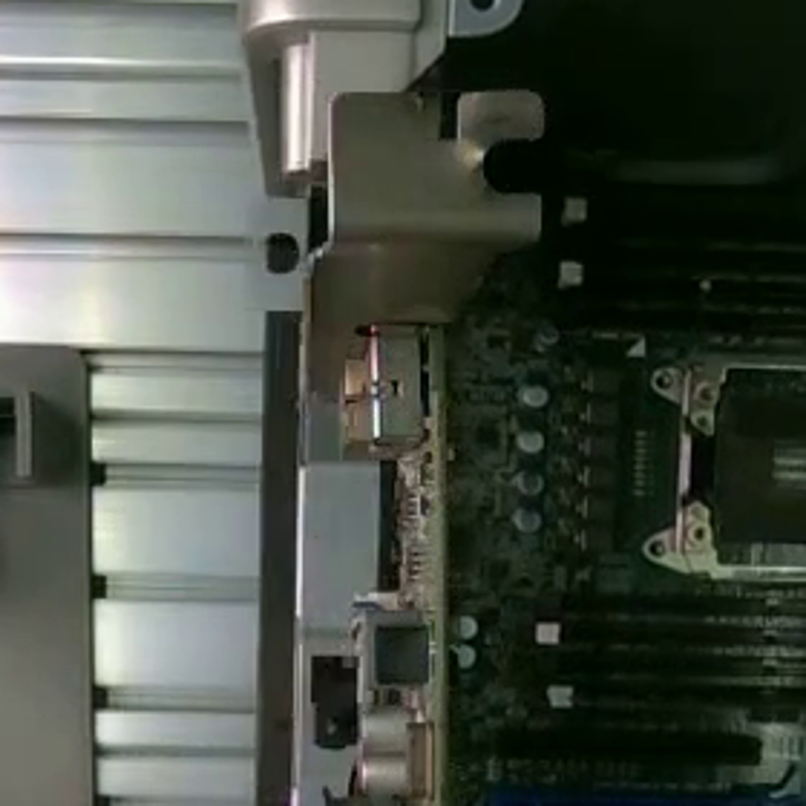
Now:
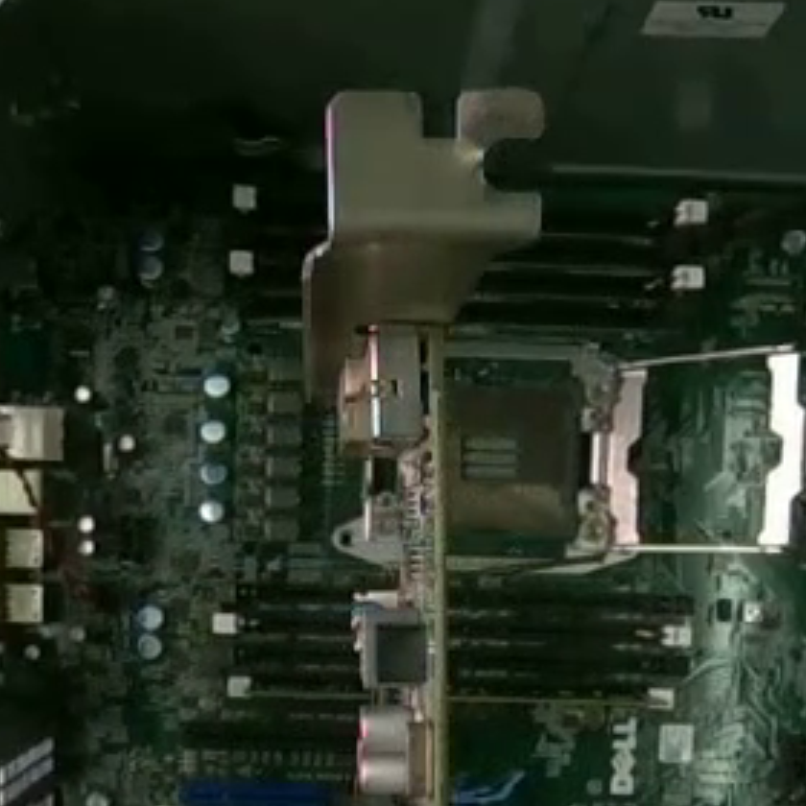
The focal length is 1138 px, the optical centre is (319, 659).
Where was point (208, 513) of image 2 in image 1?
[521, 523]
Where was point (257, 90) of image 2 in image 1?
[627, 104]
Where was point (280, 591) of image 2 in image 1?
[587, 601]
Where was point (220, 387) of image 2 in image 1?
[537, 397]
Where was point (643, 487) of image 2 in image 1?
out of view
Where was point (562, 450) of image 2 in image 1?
out of view
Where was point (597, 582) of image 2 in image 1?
out of view
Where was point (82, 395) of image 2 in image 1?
hidden
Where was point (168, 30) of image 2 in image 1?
[605, 45]
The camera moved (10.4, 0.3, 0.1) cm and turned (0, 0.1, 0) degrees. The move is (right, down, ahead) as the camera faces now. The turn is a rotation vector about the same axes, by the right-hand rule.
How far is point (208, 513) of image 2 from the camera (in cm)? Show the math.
Match in image 1: (521, 523)
Lens distortion: small
Without the rotation = (521, 523) rotated by (0, -0.1, 0) degrees = (519, 523)
Parallax in x = 519 − 208 = 311 px
Pixels from centre = 519 − 319 = 200 px
Depth = (focal length × move right − pixels from centre × move ahead) / parallax = (1138 × 10.4 − 200 × 0.1) / 311 = (11835.2 − 20) / 311 = 11815.2 / 311 = 38.0 cm
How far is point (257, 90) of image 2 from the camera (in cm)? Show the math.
Match in image 1: (627, 104)
Lens distortion: small
Without the rotation = (627, 104) rotated by (0, -0.1, 0) degrees = (625, 104)
Parallax in x = 625 − 257 = 368 px
Pixels from centre = 625 − 319 = 306 px
Depth = (focal length × move right − pixels from centre × move ahead) / parallax = (1138 × 10.4 − 306 × 0.1) / 368 = (11835.2 − 30.6) / 368 = 11804.6 / 368 = 32.1 cm
